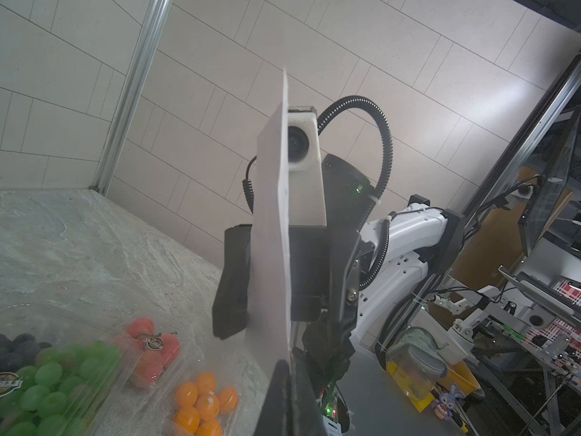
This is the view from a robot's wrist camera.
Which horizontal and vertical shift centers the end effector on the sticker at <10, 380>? Left 9.0 inches; down 4.1 inches
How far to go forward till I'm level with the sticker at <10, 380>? 2.4 inches
